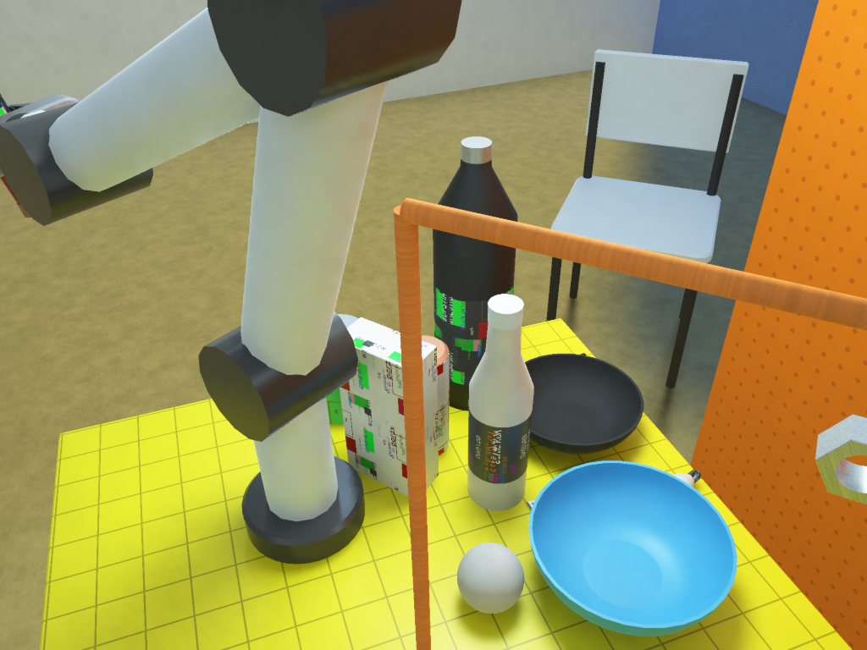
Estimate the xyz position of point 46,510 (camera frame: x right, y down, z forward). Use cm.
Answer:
(-98.0, 47.0, 182.6)

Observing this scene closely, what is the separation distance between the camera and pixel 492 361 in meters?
0.637

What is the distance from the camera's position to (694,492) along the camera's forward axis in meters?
0.669

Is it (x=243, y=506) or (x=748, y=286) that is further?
(x=243, y=506)

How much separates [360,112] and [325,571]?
446 mm

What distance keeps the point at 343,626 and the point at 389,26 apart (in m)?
0.494

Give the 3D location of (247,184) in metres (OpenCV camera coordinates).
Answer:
(-0.873, -0.659, 3.393)

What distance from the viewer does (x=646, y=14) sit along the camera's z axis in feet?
15.522

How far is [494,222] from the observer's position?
0.254 metres

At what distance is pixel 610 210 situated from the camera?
2.123 metres

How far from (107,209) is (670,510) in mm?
3099

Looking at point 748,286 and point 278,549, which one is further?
point 278,549

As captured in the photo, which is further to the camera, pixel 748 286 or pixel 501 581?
pixel 501 581

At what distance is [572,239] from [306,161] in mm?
216

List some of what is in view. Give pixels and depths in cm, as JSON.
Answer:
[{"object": "box", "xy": [384, 407], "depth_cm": 68.6}, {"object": "bowl", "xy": [632, 548], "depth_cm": 68.2}]

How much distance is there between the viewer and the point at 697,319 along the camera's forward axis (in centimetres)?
245.8

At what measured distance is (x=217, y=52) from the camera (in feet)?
1.321

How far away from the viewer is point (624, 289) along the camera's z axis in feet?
8.592
